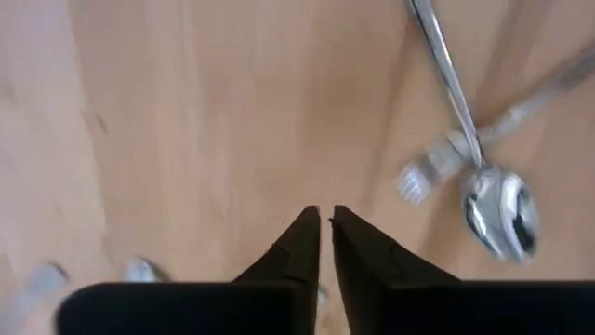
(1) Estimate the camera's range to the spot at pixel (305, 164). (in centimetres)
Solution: about 20 centimetres
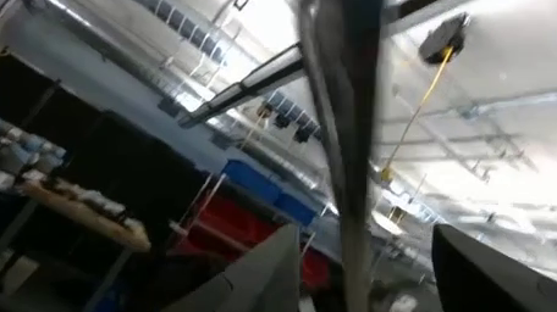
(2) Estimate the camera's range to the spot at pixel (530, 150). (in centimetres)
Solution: about 315 centimetres
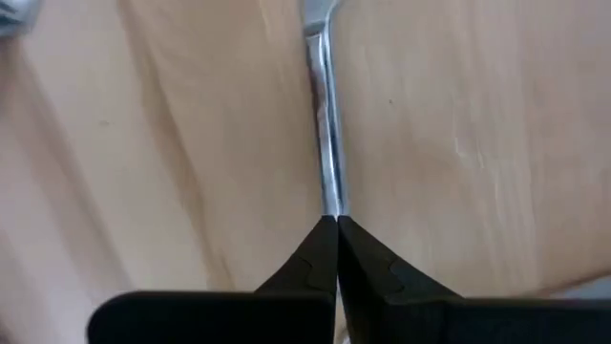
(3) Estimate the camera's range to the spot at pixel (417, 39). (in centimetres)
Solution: about 11 centimetres
